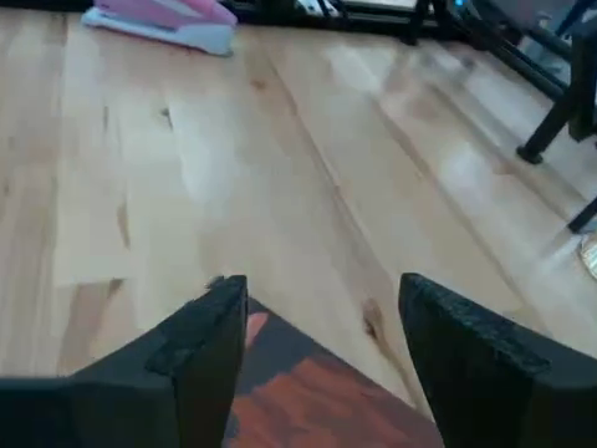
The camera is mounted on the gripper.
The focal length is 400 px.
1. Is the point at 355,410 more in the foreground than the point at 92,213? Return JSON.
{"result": true}
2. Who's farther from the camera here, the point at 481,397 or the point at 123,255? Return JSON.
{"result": "point at 123,255"}
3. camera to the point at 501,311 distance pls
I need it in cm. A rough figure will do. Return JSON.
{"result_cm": 29}
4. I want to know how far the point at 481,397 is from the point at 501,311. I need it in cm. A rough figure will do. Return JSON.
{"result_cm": 25}
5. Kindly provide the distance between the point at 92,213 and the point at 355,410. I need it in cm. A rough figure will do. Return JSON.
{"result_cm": 21}
